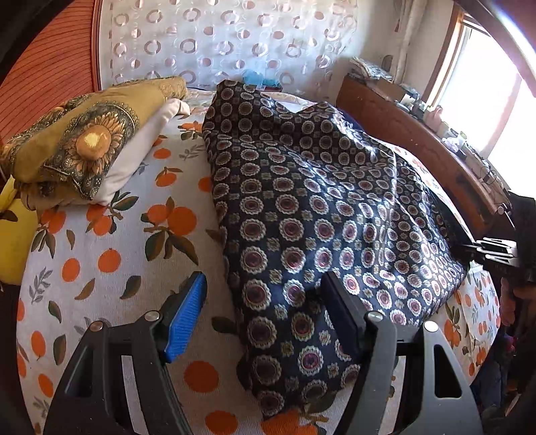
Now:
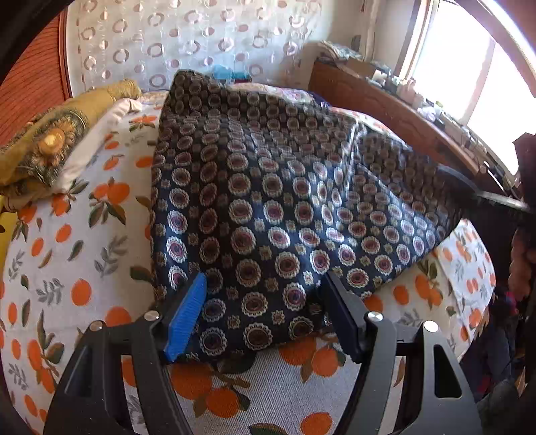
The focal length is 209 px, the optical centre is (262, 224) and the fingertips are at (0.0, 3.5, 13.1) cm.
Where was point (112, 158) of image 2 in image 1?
[165, 171]
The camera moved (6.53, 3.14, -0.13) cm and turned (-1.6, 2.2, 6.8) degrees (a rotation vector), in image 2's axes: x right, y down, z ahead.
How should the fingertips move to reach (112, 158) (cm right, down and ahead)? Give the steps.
In image 1: (165, 171)
Lens distortion: too large to triangulate
Depth ≈ 19.4 cm
Right of the camera ≈ -18.2 cm
Down from the camera ≈ -8.0 cm
Offset = (right, down, depth) - fingertips = (-18.2, -8.0, 19.4) - (0.0, 3.5, 13.1) = (-18.2, -11.5, 6.3) cm
If I closed now, would that point be between the fingertips? no
